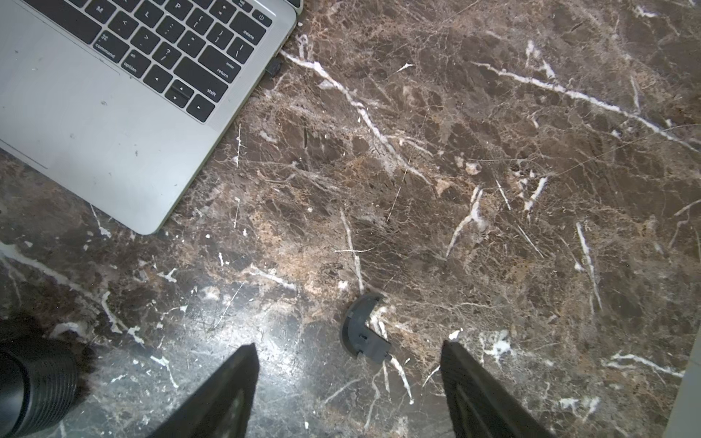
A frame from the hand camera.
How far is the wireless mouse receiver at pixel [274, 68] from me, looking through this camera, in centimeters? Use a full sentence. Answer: In this image, the depth of the wireless mouse receiver at pixel [274, 68] is roughly 20.4 centimeters.
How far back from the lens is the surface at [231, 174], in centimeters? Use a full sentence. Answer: The depth of the surface at [231, 174] is 20.5 centimeters.
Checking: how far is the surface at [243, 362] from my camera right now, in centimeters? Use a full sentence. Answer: In this image, the depth of the surface at [243, 362] is roughly 8.4 centimeters.
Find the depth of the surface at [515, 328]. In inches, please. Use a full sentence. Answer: Relative to the camera, the surface at [515, 328] sits at a depth of 9.2 inches.
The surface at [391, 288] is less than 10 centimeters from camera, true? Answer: No
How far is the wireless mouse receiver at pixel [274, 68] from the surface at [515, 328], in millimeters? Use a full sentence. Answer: The wireless mouse receiver at pixel [274, 68] and the surface at [515, 328] sit about 309 millimeters from each other.
